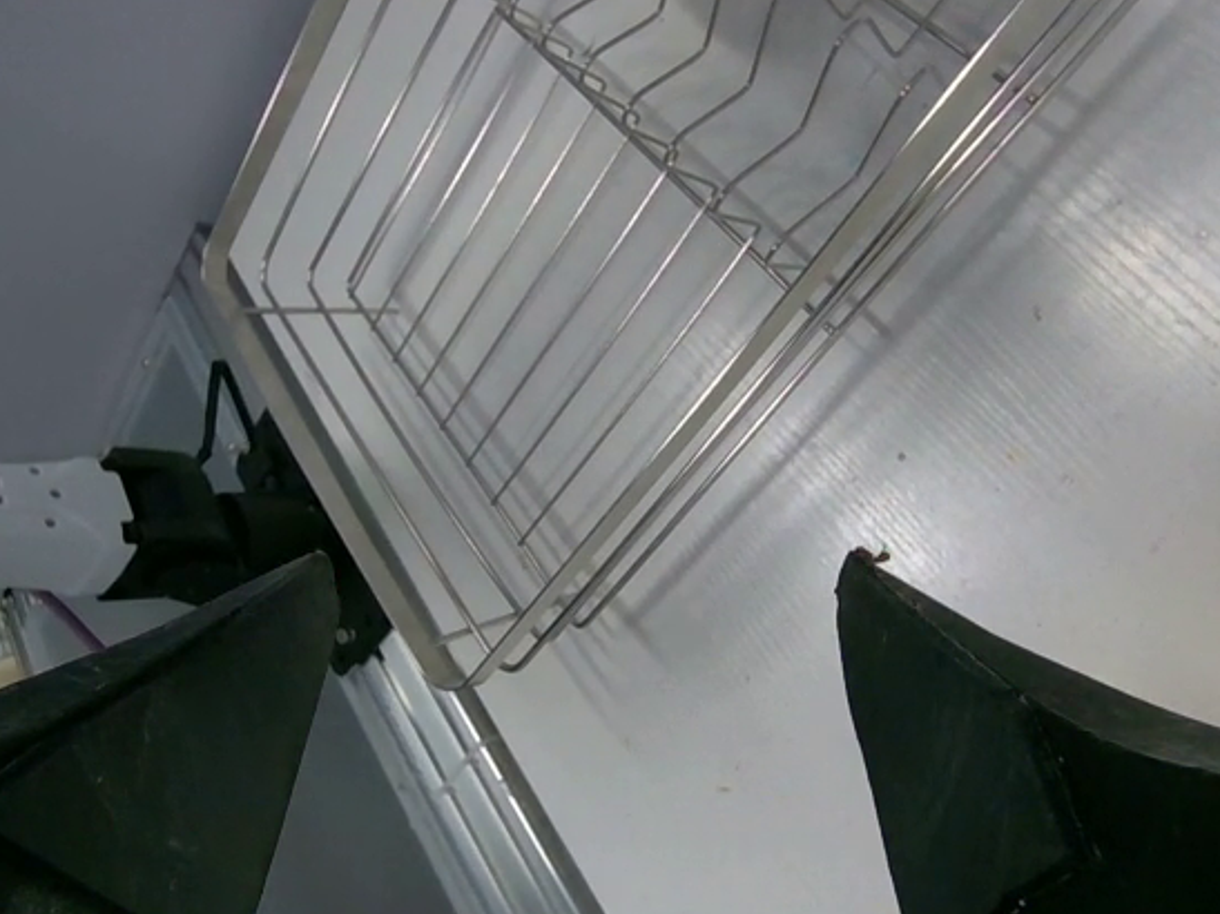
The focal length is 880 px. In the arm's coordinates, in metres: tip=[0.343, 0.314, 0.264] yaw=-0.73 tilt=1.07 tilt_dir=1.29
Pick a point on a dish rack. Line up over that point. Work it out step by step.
Dish rack: pixel (538, 286)
Going straight down, the gripper lands at: (994, 538)
Error right in the image ≈ -0.238 m
Error up in the image ≈ 0.134 m
Image right, in the arm's axes = (cos(yaw), sin(yaw)) = (cos(-0.73), sin(-0.73)) = (0.745, -0.667)
Image up, in the arm's axes = (-sin(yaw), cos(yaw)) = (0.667, 0.745)
Move = error right * image right + error up * image up = -0.238 * (0.745, -0.667) + 0.134 * (0.667, 0.745) = (-0.088, 0.259) m
Goal = tip + move = (0.343, 0.314) + (-0.088, 0.259) = (0.255, 0.573) m
Length of the move = sqrt((-0.088)^2 + 0.259^2) = 0.274 m
Lined up already (within 0.02 m)? 0.274 >= 0.02, so no
